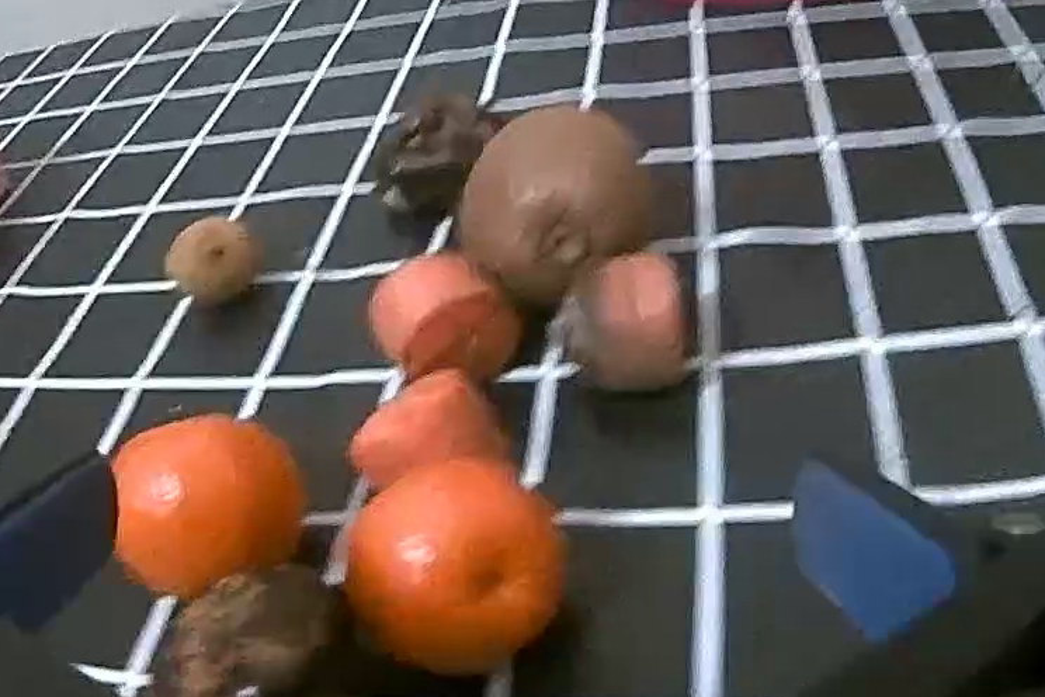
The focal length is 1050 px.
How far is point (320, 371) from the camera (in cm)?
27.4
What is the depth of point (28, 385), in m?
0.295
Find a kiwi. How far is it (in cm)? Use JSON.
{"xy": [556, 193], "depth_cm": 24.6}
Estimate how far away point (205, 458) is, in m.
0.198
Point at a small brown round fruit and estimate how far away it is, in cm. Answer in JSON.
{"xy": [214, 263], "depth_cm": 29.8}
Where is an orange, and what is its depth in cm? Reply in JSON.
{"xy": [455, 555], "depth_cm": 16.9}
